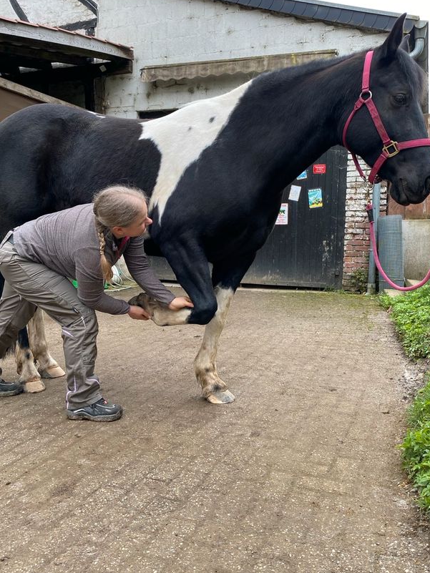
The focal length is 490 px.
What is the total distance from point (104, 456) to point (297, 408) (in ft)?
4.09

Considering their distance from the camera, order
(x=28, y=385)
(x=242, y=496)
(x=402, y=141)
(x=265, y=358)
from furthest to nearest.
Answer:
(x=265, y=358) > (x=28, y=385) > (x=402, y=141) > (x=242, y=496)

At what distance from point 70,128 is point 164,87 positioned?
6442 mm

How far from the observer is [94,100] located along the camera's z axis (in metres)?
9.46

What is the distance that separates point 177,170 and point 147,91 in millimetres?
7049

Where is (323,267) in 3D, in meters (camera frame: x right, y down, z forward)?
(1.85, -0.32, 8.32)

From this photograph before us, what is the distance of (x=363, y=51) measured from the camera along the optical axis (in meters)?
2.77

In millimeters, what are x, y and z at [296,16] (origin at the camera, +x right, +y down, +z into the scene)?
(1345, -4453, 8073)

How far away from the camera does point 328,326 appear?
222 inches

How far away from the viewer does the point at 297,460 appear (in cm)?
233

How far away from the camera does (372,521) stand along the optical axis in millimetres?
1831

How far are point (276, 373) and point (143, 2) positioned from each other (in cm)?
819

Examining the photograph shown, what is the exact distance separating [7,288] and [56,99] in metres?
6.35

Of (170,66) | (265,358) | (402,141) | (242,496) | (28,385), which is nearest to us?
(242,496)

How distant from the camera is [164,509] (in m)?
1.91

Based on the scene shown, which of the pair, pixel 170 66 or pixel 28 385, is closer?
pixel 28 385

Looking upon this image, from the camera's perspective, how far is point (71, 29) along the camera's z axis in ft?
32.0

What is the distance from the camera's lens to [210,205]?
106 inches

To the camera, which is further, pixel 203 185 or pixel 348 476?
pixel 203 185

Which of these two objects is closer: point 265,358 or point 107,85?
point 265,358

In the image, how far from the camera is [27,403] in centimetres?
311

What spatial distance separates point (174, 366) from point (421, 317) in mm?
2622

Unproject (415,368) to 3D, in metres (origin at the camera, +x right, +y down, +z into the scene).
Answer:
(1.59, 0.66, 3.87)
